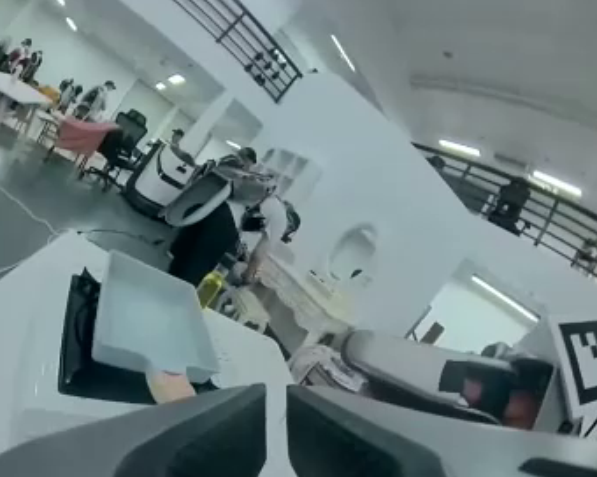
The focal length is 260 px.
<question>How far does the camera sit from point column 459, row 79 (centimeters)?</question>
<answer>442.3 cm.</answer>
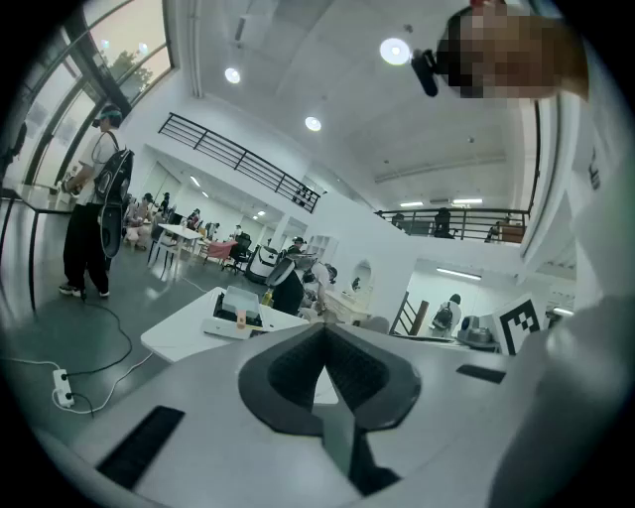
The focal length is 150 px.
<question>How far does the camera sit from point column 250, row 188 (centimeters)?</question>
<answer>403.8 cm.</answer>
